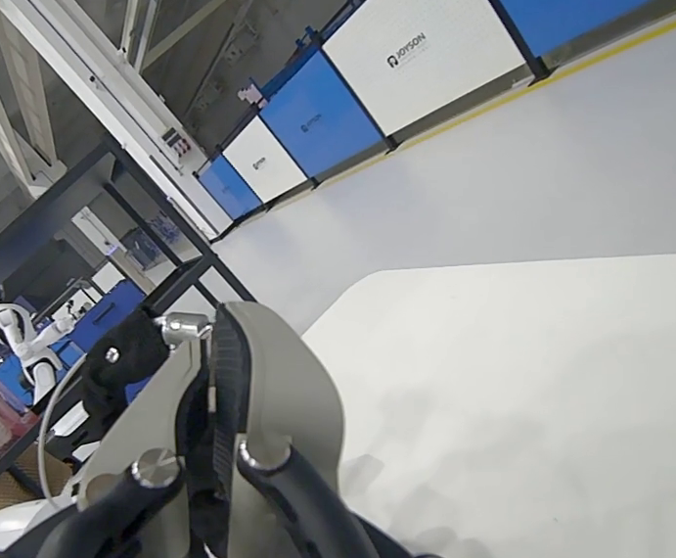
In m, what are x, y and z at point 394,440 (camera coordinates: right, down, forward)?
(0.049, 0.143, 0.417)

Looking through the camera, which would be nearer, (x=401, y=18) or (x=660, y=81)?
(x=660, y=81)

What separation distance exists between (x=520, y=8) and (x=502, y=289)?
3.803 meters

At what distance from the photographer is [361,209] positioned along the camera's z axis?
415.3cm

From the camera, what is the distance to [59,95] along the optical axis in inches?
233.17

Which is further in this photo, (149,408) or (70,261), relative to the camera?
(70,261)

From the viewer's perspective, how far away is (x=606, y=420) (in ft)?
1.061

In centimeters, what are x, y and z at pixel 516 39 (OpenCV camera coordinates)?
(125.0, -171.1, 382.5)

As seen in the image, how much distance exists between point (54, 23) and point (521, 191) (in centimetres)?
426.8

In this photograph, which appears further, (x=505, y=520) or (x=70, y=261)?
(x=70, y=261)

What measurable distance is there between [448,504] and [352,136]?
507.7cm

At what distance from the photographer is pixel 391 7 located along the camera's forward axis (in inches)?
163.53

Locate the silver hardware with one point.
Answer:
(182, 322)

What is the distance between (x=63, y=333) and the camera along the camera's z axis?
2.832 m

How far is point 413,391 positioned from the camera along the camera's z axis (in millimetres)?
463

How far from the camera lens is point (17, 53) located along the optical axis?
483.7cm

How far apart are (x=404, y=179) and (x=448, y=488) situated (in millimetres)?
3868

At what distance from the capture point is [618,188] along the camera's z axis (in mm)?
2084
